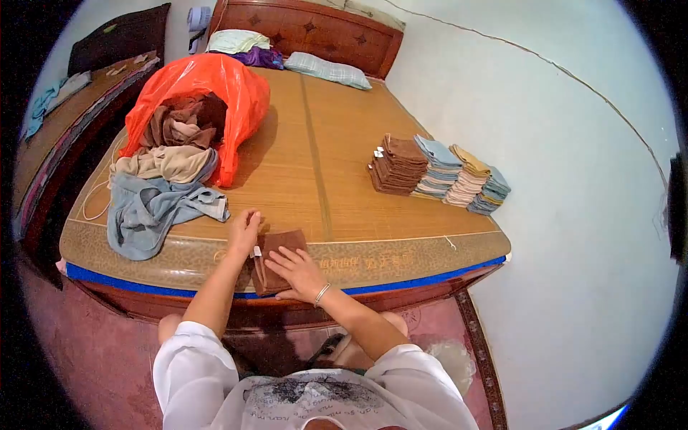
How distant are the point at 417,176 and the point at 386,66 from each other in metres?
1.708

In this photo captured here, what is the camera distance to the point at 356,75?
150.9 centimetres

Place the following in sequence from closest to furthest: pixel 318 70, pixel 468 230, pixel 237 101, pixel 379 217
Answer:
pixel 237 101 → pixel 379 217 → pixel 468 230 → pixel 318 70

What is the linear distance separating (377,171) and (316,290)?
19.60 inches

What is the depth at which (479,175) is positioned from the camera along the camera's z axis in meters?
0.795

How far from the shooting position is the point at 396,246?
63.9 centimetres

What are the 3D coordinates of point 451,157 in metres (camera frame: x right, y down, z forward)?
(0.399, -0.202, 0.785)

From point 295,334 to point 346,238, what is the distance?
49.5cm

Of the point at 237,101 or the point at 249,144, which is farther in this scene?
the point at 249,144

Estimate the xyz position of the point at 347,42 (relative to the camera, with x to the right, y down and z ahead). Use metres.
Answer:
(-0.025, -1.526, 1.590)

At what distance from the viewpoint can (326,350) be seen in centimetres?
73.0

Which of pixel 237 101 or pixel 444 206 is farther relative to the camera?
pixel 444 206

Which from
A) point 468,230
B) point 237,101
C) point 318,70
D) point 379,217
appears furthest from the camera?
point 318,70

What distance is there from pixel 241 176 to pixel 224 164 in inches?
4.13

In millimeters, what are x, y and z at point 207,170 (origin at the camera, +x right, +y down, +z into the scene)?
(-384, -104, 497)

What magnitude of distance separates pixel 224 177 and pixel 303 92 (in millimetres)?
907

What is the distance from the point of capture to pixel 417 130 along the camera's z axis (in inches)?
55.15

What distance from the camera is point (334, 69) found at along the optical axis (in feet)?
4.745

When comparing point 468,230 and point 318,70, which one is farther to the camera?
point 318,70

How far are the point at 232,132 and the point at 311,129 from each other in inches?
18.18

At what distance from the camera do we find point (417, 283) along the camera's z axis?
2.010ft

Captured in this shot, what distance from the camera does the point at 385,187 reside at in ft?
2.490

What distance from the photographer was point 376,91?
1.671 meters
